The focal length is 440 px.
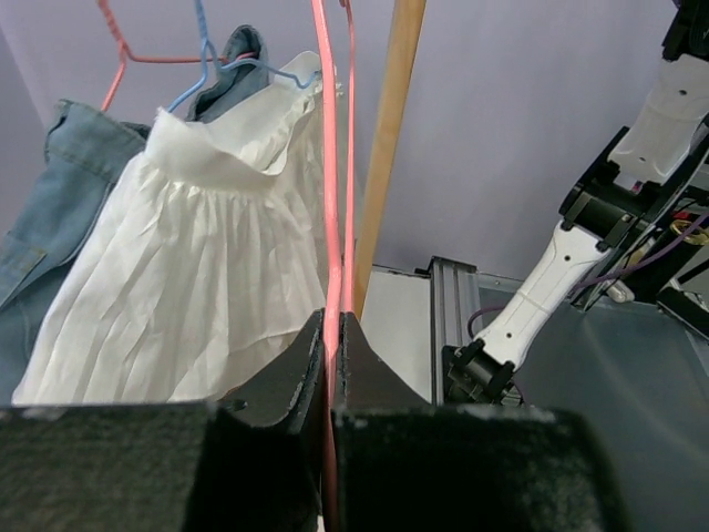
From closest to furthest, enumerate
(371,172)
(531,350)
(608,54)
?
(371,172) < (608,54) < (531,350)

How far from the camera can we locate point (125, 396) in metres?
0.325

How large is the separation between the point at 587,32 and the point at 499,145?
0.621 feet

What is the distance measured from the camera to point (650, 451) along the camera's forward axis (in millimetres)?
671

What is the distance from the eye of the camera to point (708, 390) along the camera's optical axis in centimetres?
76.1

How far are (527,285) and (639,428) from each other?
36.7 cm

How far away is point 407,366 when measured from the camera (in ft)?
2.379

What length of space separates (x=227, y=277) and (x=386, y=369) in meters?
0.312

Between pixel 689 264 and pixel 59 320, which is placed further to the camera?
pixel 689 264

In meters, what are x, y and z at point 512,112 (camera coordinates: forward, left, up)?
(0.659, -0.244, 0.241)

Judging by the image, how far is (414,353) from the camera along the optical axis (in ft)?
2.443

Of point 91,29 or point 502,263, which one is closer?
point 91,29

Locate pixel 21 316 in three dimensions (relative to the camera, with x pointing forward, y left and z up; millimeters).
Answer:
(294, 226, -31)

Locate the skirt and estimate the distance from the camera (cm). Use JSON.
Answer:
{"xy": [199, 277], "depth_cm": 35.2}

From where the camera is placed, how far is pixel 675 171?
18.40 inches

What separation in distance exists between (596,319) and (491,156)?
39.7cm

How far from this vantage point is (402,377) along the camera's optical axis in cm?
70.9

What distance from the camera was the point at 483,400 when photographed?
58.0 centimetres
